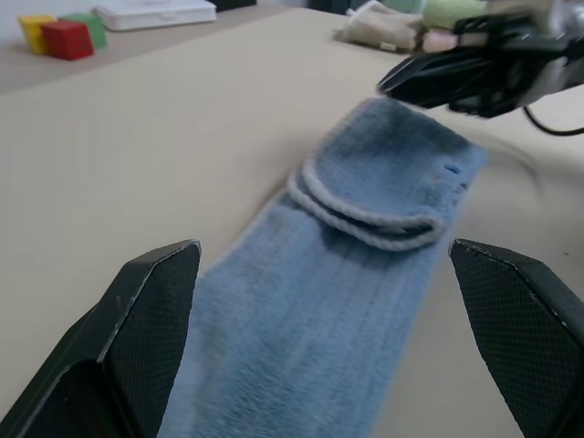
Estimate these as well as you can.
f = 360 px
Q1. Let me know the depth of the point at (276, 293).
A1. 0.181 m.

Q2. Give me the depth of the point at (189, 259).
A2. 0.094 m.

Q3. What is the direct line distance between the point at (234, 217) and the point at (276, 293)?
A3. 0.079 m.

